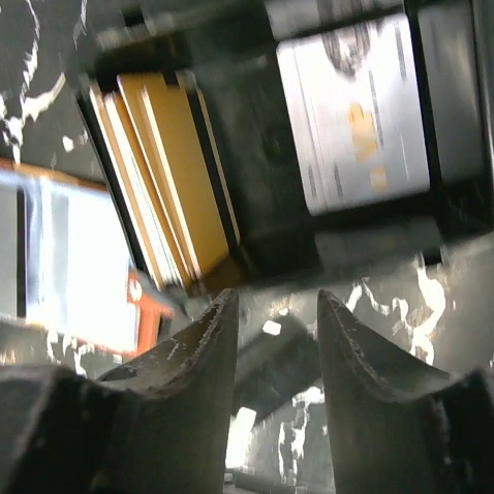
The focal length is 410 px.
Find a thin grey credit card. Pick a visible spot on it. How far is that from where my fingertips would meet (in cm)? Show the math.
Where the fingertips would meet: at (279, 303), depth ≈ 14.9 cm
Thin grey credit card: at (349, 85), depth ≈ 20.7 cm
Forward = object depth − fingertip depth = 20.7 − 14.9 = 5.8 cm
Right of the fingertips ≈ 3.5 cm
Down from the fingertips ≈ -10.4 cm
Total distance = √(forward² + right² + down²) = √(5.8² + 3.5² + (-10.4)²) = 12.4 cm
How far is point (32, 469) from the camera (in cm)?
3.3
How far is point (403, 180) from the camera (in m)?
0.220
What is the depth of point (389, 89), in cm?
20.7
